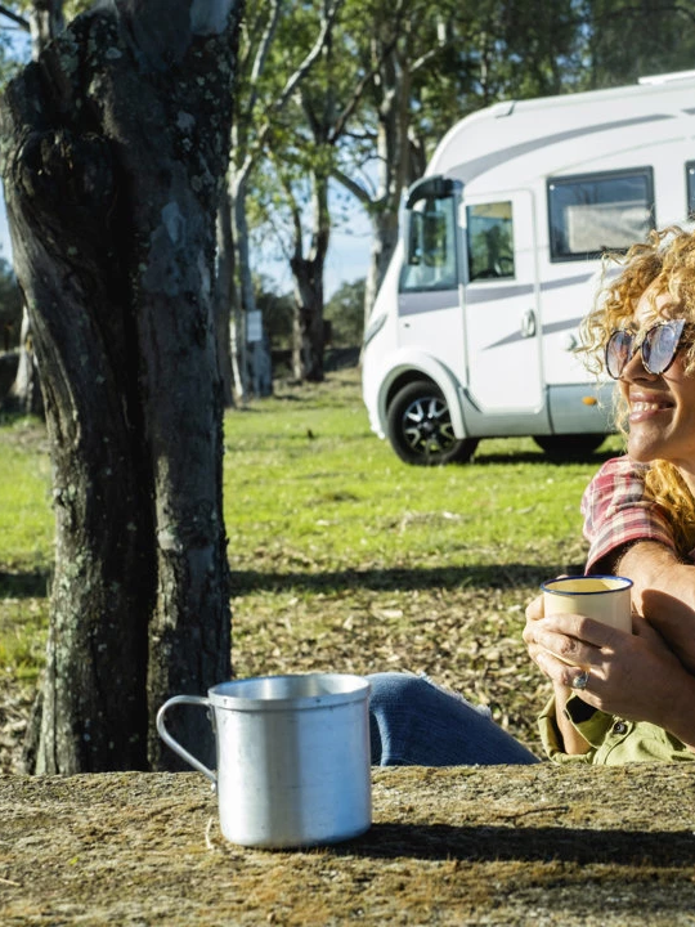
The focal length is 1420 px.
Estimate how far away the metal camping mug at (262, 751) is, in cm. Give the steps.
Edges: (156, 731), (370, 731)
Actual span ≈ 23.9 cm
Apparent span = 370 − 156 = 214 px
Depth = focal length × actual span ÷ apparent span = 1420 × 23.9 ÷ 214 = 158.6 cm
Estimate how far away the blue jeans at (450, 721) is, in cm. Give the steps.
Edges: (371, 760), (540, 761)
Actual span ≈ 29.4 cm
Apparent span = √((540 − 371)² + (761 − 760)²) = 169 px
Depth = focal length × actual span ÷ apparent span = 1420 × 29.4 ÷ 169 = 247.0 cm
